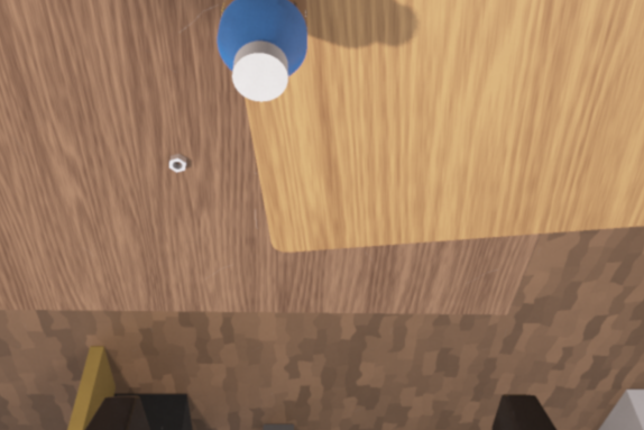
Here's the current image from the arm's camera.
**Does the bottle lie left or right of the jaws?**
Left

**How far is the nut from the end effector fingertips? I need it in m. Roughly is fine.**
Approximately 0.44 meters

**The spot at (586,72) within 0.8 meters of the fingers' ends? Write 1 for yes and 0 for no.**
1

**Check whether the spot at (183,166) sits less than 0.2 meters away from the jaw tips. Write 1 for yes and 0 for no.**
0

